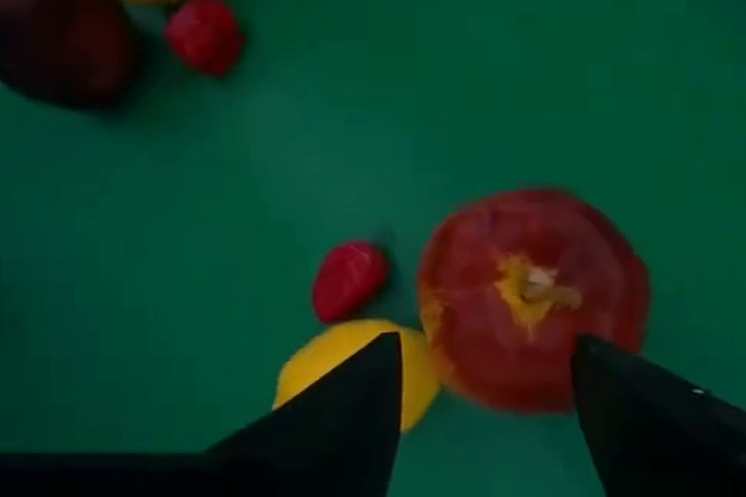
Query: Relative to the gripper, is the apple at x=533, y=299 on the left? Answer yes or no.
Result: No.
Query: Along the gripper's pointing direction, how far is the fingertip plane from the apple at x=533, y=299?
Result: 2.5 centimeters.
